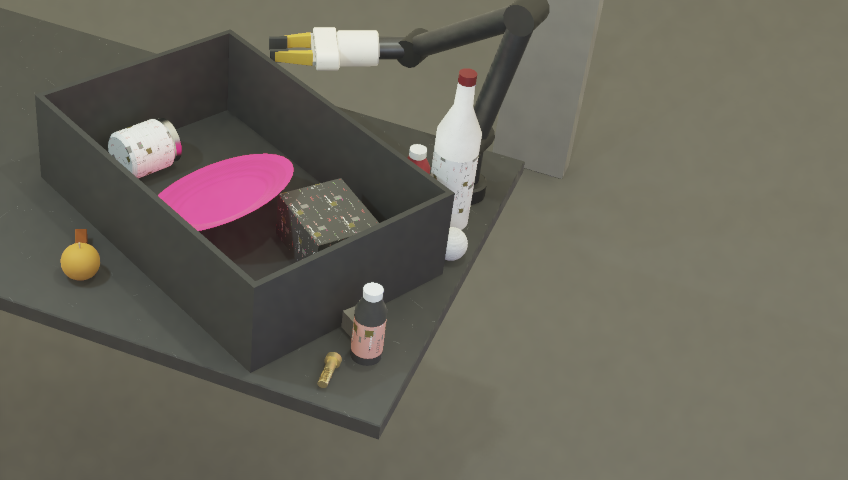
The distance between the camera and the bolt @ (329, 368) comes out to 2.10 m.
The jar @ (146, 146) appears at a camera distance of 2.39 m.
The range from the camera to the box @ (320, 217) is 2.27 m.
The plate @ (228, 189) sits 2.39 m from the camera.
